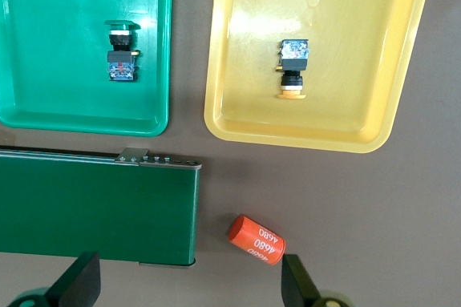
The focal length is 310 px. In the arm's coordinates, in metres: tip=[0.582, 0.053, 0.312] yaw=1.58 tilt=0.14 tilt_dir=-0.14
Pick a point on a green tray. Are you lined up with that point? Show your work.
Green tray: at (46, 6)
Spot straight below the gripper: (209, 136)
Gap right in the image ≈ -0.220 m
Gap up in the image ≈ 0.185 m
Image right, in the arm's axes = (cos(yaw), sin(yaw)) = (cos(1.58), sin(1.58)) = (-0.009, 1.000)
Image up, in the arm's axes = (-sin(yaw), cos(yaw)) = (-1.000, -0.009)
Move = gap right × image right + gap up × image up = -0.220 × (-0.009, 1.000) + 0.185 × (-1.000, -0.009) = (-0.183, -0.222) m
New position = tip + move = (0.582, 0.053) + (-0.183, -0.222) = (0.399, -0.169) m
Length of the move = √((-0.183)² + (-0.222)²) = 0.288 m
Lined up (within 0.02 m)? 0.288 ≥ 0.02, so no
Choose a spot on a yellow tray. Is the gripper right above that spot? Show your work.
Yellow tray: at (355, 5)
Spot straight below the gripper: (209, 136)
Gap right in the image ≈ 0.200 m
Gap up in the image ≈ 0.180 m
Image right, in the arm's axes = (cos(yaw), sin(yaw)) = (cos(1.58), sin(1.58)) = (-0.009, 1.000)
Image up, in the arm's axes = (-sin(yaw), cos(yaw)) = (-1.000, -0.009)
Move = gap right × image right + gap up × image up = 0.200 × (-0.009, 1.000) + 0.180 × (-1.000, -0.009) = (-0.182, 0.198) m
New position = tip + move = (0.582, 0.053) + (-0.182, 0.198) = (0.400, 0.251) m
Length of the move = √((-0.182)² + 0.198²) = 0.269 m
Lined up (within 0.02 m)? 0.269 ≥ 0.02, so no
